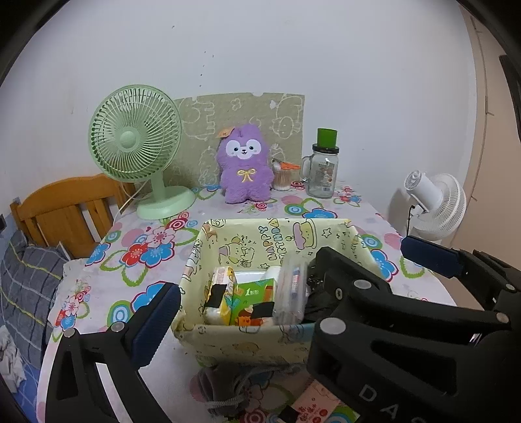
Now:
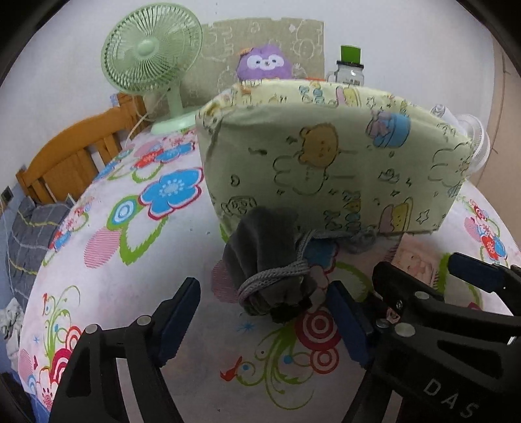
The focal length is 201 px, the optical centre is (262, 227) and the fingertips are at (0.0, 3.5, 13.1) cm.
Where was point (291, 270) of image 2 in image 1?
[230, 402]
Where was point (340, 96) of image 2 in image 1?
[296, 231]
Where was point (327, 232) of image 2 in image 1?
[263, 369]
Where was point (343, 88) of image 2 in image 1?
[300, 224]
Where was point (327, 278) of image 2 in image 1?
[262, 393]
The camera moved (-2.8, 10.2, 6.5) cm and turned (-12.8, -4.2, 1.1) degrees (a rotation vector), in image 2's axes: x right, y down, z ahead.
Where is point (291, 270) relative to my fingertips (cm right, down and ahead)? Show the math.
Same point in image 1: (230, 402)
Lens distortion: too large to triangulate
Depth by eye: about 8.9 cm
Right of the camera = (x - centre x) * depth / focal length = (291 - 262) * 8.9 / 201 = 1.3 cm
Down from the camera = (y - centre y) * depth / focal length = (270 - 227) * 8.9 / 201 = 1.9 cm
Offset = (right, down, depth) - fingertips = (1.3, 1.9, 8.9) - (0.0, 3.5, 13.1) = (1.3, -1.6, -4.2) cm
Between the fingers? no
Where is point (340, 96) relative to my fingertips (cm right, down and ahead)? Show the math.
Same point in image 1: (296, 231)
Lens distortion: too large to triangulate
Depth by eye: about 18.7 cm
Right of the camera: about 9.2 cm
Down from the camera: about -15.4 cm
Offset = (right, down, depth) - fingertips = (9.2, -15.4, 18.7) - (0.0, 3.5, 13.1) = (9.2, -18.9, 5.6) cm
Between the fingers? no
